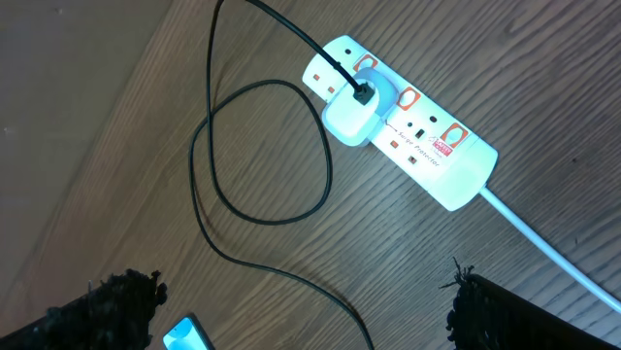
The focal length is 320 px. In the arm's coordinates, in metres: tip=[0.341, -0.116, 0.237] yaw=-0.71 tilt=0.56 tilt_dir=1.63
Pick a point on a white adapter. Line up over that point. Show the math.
White adapter: pixel (441, 154)
Spot straight below the gripper: (405, 201)
Error right in the image ≈ 0.033 m
Error up in the image ≈ 0.046 m
Image right, in the arm's axes = (cos(yaw), sin(yaw)) = (cos(-0.71), sin(-0.71)) = (0.758, -0.652)
Image up, in the arm's axes = (-sin(yaw), cos(yaw)) = (0.652, 0.758)
Move = error right × image right + error up × image up = 0.033 × (0.758, -0.652) + 0.046 × (0.652, 0.758) = (0.055, 0.013) m
Goal = tip + move = (0.341, -0.116) + (0.055, 0.013) = (0.396, -0.103) m
Length of the move = √(0.055² + 0.013²) = 0.057 m
Lined up before moving (within 0.02 m)? 0.057 ≥ 0.02, so no
